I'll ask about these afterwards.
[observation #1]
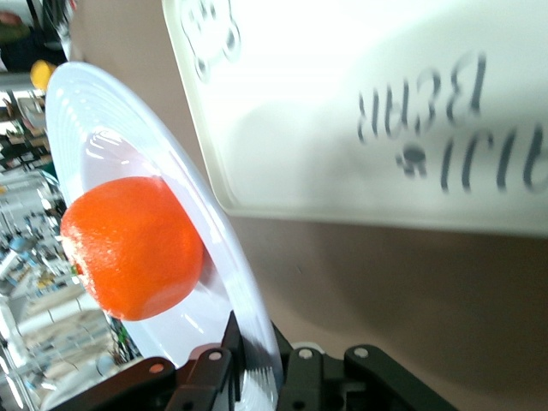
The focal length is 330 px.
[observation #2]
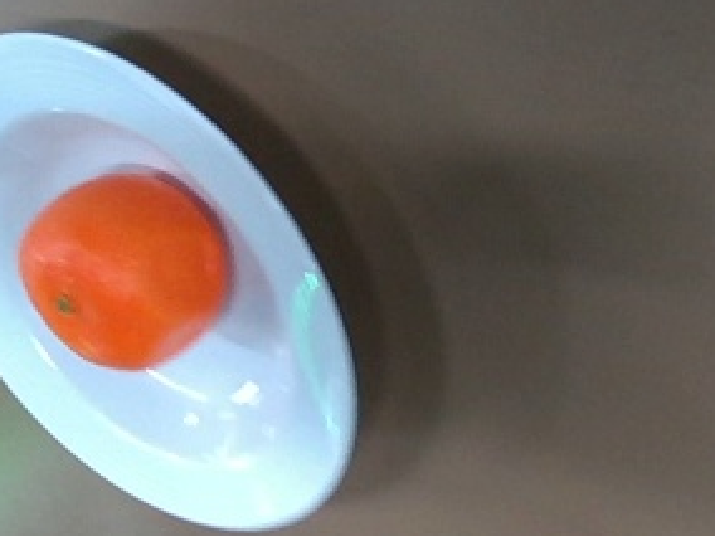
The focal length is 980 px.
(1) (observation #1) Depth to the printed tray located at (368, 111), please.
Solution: 217 millimetres
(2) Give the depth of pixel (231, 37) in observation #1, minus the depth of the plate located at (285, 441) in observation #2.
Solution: -87 millimetres
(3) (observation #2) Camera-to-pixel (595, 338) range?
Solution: 318 millimetres
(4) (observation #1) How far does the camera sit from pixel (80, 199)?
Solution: 155 millimetres
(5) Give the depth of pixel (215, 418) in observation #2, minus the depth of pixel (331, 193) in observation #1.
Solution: 158 millimetres
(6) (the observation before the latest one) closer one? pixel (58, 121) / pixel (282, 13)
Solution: pixel (58, 121)
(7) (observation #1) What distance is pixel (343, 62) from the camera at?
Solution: 219 millimetres
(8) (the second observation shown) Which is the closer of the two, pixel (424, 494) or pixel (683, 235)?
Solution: pixel (683, 235)
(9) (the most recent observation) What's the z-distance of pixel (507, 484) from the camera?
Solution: 374 millimetres
